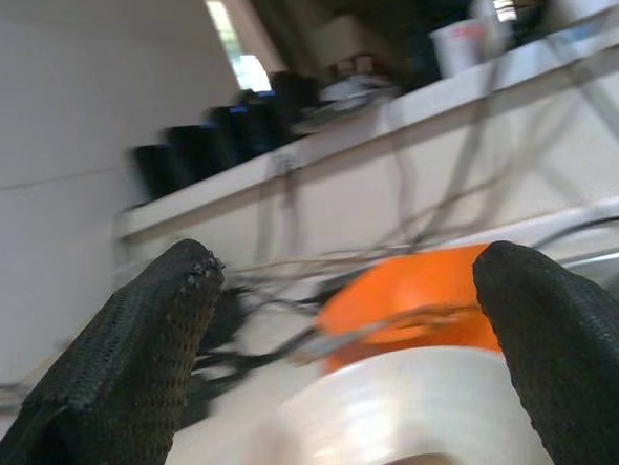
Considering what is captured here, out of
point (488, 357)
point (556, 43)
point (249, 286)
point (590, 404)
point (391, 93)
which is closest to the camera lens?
point (590, 404)

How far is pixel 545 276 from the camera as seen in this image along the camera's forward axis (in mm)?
77

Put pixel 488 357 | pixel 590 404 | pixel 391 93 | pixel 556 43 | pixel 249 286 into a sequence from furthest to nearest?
pixel 249 286 > pixel 391 93 > pixel 556 43 > pixel 488 357 > pixel 590 404

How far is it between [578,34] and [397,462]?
46.4cm

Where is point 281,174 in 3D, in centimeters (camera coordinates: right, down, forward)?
(-4.3, -8.7, 63.9)

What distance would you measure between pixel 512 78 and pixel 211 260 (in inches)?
19.79

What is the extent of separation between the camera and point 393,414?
25.9cm

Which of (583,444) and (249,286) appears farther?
(249,286)

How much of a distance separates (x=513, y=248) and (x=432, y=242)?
0.520 meters

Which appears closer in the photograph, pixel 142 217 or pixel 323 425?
pixel 323 425

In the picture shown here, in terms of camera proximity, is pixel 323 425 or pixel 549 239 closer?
pixel 323 425

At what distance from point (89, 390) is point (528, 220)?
0.577m

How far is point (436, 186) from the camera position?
571 millimetres

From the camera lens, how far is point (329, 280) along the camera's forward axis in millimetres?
644

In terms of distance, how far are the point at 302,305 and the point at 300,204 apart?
15.9 cm

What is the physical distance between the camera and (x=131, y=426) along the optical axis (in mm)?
62

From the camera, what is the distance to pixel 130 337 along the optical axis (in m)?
0.065

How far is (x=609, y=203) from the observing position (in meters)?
0.501

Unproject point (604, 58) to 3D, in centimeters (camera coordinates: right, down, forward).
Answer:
(33.1, -19.5, 47.1)

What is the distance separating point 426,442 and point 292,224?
0.471m

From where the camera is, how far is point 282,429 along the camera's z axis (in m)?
0.257

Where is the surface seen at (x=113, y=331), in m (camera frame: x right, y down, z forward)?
(-0.031, 0.015, 0.066)

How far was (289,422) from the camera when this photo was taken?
0.856 feet
